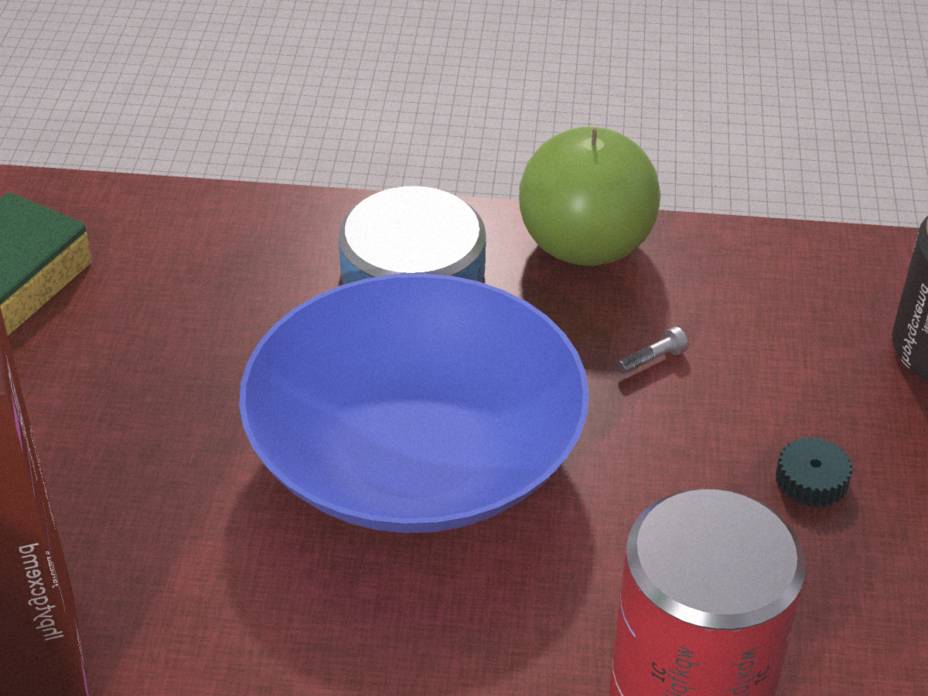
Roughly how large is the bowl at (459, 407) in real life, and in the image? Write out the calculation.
Physical span ≈ 17.5 cm
Opposite edges: (241, 388), (585, 418)
Apparent span = √((585 - 241)² + (418 - 388)²) = 345 px
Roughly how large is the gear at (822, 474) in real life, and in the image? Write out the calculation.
Physical span ≈ 3.7 cm
Opposite edges: (778, 463), (849, 481)
Apparent span = √((849 - 778)² + (481 - 463)²) = 73 px
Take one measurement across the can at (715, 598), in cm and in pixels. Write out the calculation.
Physical span ≈ 7.2 cm
Opposite edges: (622, 587), (797, 608)
Apparent span = √((797 - 622)² + (608 - 587)²) = 176 px
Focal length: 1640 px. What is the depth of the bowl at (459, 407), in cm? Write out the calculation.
Depth = focal length × physical span / apparent span = 1640 × 17.5 / 345 = 83.2 cm
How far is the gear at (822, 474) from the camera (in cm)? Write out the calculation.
Depth = focal length × physical span / apparent span = 1640 × 3.7 / 73 = 83.1 cm
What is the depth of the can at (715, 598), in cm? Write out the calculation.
Depth = focal length × physical span / apparent span = 1640 × 7.2 / 176 = 67.1 cm
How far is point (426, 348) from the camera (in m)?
0.898
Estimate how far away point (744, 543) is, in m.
0.679
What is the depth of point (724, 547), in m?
0.678
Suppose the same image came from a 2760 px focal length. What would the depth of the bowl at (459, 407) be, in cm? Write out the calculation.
Depth = focal length × physical span / apparent span = 2760 × 17.5 / 345 = 140.0 cm
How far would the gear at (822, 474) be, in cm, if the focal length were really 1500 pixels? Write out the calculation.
Depth = focal length × physical span / apparent span = 1500 × 3.7 / 73 = 76.0 cm
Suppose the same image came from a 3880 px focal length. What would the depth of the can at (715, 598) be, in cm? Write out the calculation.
Depth = focal length × physical span / apparent span = 3880 × 7.2 / 176 = 158.7 cm
